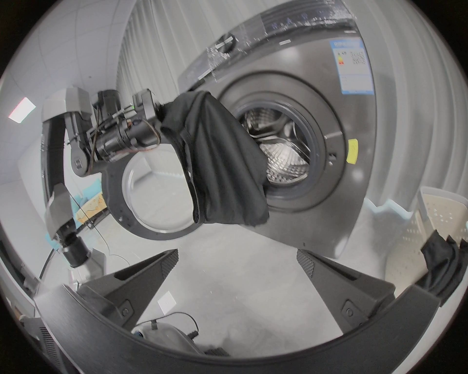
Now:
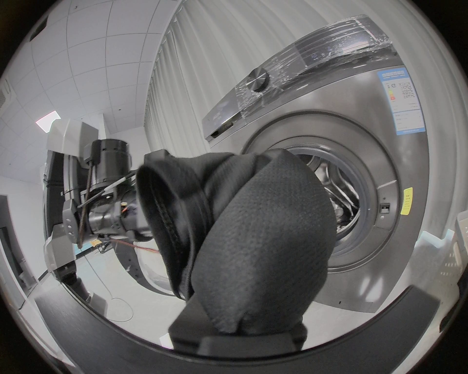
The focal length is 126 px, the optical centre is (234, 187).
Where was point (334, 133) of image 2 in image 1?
[287, 89]
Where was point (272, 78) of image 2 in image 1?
[238, 42]
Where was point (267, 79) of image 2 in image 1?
[234, 43]
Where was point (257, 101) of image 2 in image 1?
[225, 62]
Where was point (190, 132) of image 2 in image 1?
[166, 91]
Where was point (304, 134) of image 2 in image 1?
[263, 90]
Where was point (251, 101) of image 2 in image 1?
[220, 61]
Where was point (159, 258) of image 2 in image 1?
[145, 205]
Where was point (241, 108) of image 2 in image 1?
[212, 68]
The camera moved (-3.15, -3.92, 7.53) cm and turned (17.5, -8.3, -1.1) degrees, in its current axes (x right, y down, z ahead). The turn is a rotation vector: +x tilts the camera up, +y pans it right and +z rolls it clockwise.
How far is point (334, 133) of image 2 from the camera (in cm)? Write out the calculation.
Match in image 1: (287, 89)
Lens distortion: too large to triangulate
Depth by eye ≈ 19.4 cm
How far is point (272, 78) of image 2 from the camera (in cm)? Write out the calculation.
Match in image 1: (238, 42)
Lens distortion: too large to triangulate
Depth by eye ≈ 21.9 cm
